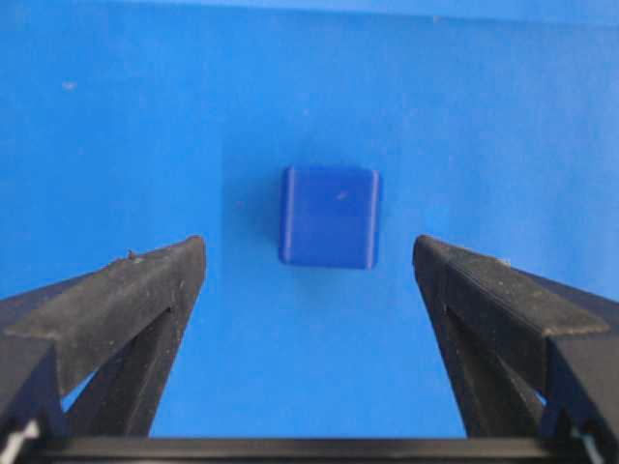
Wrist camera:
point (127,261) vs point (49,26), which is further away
point (49,26)
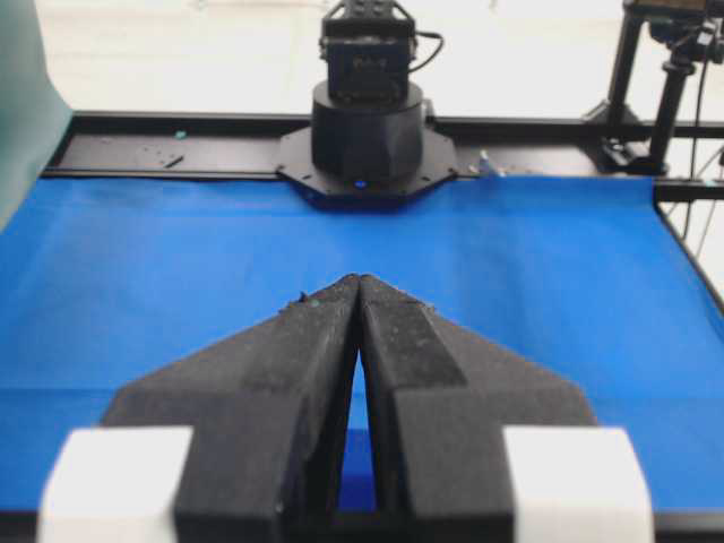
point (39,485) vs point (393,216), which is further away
point (393,216)
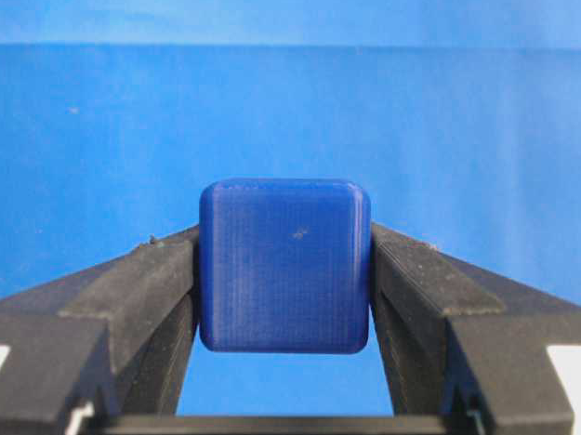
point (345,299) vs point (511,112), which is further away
point (511,112)
